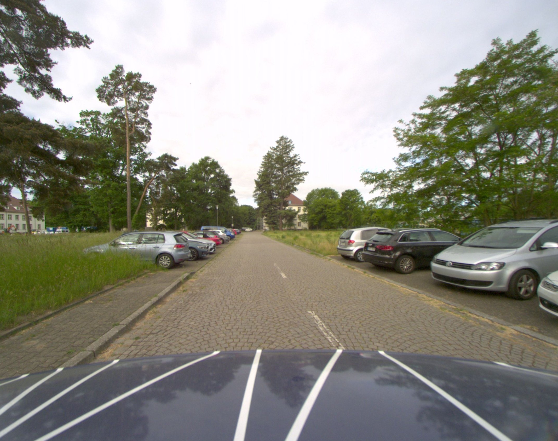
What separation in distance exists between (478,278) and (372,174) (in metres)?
10.7

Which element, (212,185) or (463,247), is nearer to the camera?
(463,247)

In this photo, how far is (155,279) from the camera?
7.21m

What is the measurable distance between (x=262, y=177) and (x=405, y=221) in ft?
207

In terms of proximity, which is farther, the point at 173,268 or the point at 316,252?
the point at 316,252

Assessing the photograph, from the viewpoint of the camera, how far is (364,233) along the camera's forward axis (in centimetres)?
1074

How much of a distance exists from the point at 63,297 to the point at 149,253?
4.46 meters

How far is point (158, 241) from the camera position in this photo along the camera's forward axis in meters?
8.74

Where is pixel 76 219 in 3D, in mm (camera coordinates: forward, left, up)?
(62531, 57267, 408)

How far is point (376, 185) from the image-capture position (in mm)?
15150

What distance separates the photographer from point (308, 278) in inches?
299

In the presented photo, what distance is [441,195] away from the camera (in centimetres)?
1375

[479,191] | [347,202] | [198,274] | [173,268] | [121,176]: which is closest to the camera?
[198,274]

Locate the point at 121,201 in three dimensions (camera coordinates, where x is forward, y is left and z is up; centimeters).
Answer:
(5193, 3626, 437)

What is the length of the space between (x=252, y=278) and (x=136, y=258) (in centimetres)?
437

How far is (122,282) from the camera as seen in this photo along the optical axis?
19.8ft

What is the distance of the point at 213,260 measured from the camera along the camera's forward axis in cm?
1237

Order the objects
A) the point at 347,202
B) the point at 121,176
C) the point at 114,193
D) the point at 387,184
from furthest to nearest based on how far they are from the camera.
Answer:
the point at 347,202 > the point at 121,176 > the point at 114,193 > the point at 387,184

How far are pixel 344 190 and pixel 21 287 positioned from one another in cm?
6766

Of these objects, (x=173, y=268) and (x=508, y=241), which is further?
(x=173, y=268)

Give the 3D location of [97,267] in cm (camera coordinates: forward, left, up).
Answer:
(608, 499, -129)

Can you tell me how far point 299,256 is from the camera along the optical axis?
45.1 feet

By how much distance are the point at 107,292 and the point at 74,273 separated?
33.2 inches
